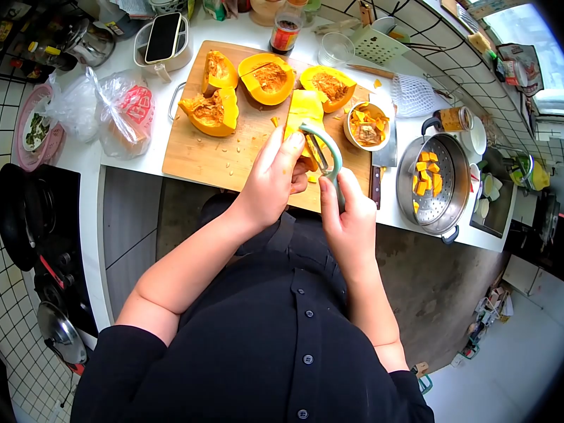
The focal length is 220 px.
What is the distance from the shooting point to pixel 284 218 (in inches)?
17.78

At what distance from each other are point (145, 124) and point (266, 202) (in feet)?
1.314

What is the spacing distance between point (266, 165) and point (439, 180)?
0.670m

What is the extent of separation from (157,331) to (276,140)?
0.835 feet

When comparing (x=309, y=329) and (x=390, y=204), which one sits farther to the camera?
(x=390, y=204)

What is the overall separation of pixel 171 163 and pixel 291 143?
37.8 centimetres

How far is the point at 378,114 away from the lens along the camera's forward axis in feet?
1.498

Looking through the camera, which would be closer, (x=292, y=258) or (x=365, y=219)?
(x=365, y=219)

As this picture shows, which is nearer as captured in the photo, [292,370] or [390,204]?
[292,370]

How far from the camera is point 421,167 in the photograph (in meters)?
0.566

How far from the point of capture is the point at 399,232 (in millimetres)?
1406

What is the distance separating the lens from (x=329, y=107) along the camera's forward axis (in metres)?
0.442

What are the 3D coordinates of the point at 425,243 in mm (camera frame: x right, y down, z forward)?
(1153, 259, 1454)

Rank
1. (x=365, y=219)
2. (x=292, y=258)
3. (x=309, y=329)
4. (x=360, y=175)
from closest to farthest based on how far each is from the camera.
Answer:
(x=309, y=329)
(x=365, y=219)
(x=292, y=258)
(x=360, y=175)

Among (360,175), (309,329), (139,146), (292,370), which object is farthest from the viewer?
(360,175)

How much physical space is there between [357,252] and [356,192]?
0.068m

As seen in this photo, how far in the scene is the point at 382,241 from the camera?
142.1 centimetres

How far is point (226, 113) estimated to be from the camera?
407 millimetres

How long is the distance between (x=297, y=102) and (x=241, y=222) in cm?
13.8

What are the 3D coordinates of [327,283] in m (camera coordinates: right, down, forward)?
(0.074, 0.114, 0.329)

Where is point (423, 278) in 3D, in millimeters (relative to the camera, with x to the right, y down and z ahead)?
(1253, 585, 1551)

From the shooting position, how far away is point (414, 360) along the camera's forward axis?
182.7 centimetres

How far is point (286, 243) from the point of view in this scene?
37.6cm
